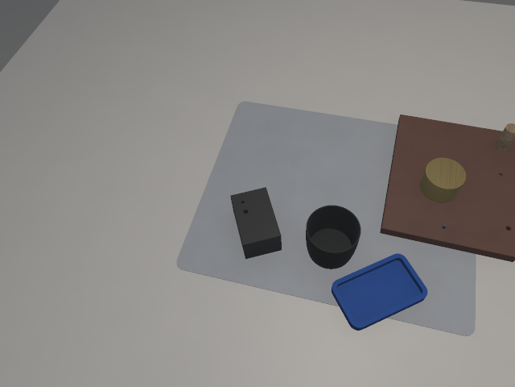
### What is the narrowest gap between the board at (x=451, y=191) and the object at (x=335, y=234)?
41 mm

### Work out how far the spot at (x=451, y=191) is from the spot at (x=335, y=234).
164 mm

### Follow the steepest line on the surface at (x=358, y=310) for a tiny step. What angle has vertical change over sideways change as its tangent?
0 degrees

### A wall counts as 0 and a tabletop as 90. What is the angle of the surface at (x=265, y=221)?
90 degrees

